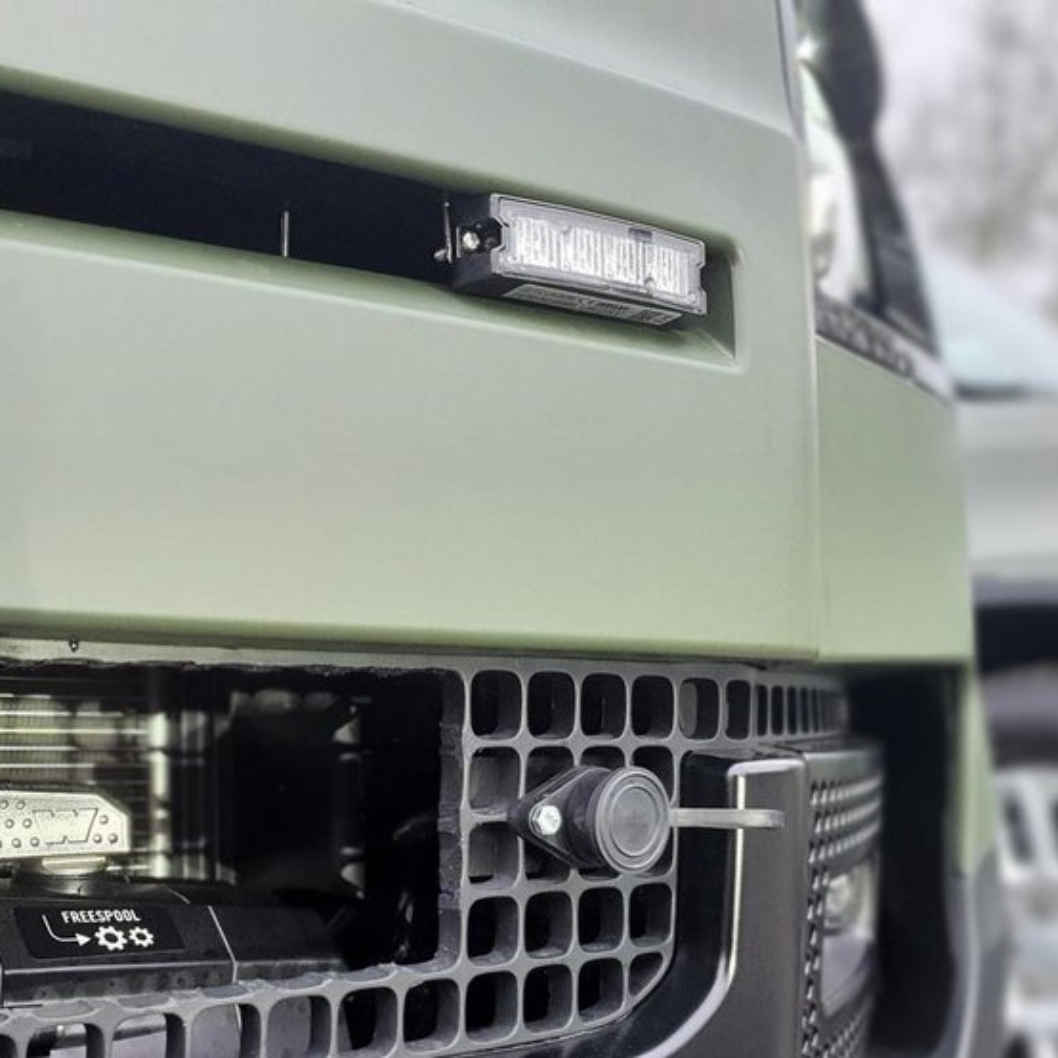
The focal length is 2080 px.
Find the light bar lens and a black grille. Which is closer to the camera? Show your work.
Light bar lens: at (575, 262), depth ~ 70.3 cm
Black grille: at (833, 1016), depth ~ 90.3 cm
Depths: 70.3 < 90.3
Answer: light bar lens
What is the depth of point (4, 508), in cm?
59.2
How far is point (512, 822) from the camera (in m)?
0.71
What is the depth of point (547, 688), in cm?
73.0
